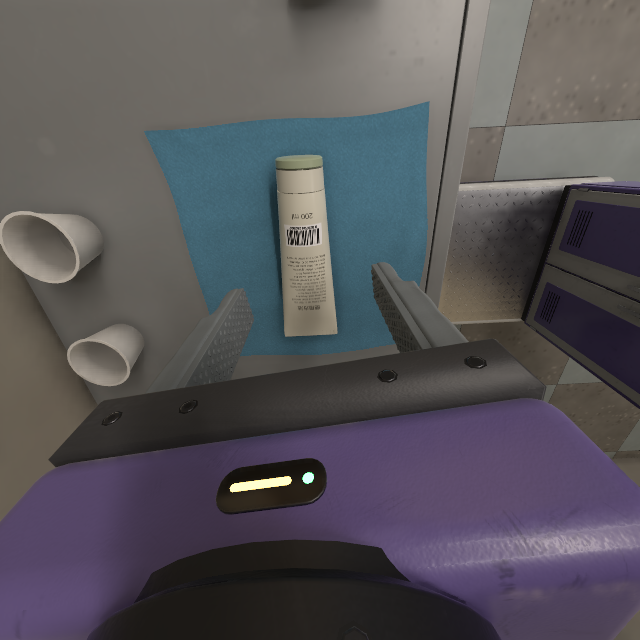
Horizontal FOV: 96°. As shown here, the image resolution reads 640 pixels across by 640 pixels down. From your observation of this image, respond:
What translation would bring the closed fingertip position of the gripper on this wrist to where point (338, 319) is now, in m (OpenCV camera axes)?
(0.028, 0.017, 0.148)

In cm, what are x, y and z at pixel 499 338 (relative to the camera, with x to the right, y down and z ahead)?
(88.6, 9.1, 140.4)

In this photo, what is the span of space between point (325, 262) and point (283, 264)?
4.1 centimetres

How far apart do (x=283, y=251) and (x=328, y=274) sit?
5.0 cm

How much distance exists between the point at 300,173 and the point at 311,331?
0.554 feet

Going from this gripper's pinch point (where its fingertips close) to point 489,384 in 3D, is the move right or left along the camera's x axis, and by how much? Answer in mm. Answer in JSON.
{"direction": "right", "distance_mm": 42}

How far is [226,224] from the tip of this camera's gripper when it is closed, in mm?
148

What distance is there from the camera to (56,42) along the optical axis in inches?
8.47

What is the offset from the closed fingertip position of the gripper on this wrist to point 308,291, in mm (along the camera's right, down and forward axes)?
(-5, -12, 104)

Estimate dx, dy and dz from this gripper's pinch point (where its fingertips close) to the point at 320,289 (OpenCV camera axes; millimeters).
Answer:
(7, -14, 104)

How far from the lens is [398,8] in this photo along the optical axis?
21.0 centimetres

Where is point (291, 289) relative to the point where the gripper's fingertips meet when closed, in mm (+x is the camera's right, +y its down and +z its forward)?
(-23, -14, 104)

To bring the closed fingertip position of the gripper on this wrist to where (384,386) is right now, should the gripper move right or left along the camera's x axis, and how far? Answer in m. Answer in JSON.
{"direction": "right", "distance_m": 0.021}

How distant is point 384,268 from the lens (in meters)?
0.163

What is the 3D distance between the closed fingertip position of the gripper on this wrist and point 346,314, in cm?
15.0

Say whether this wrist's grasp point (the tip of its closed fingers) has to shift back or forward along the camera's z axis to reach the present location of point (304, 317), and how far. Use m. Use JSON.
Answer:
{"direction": "forward", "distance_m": 0.130}

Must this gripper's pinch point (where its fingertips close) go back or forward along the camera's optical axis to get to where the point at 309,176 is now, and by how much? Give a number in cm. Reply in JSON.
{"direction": "forward", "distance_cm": 3.9}

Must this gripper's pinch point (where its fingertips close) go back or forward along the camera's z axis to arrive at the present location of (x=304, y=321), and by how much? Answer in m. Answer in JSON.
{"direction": "forward", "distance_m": 0.135}

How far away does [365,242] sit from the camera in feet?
0.954

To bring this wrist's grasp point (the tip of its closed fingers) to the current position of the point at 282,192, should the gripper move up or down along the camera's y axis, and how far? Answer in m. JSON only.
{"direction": "up", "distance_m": 0.088}
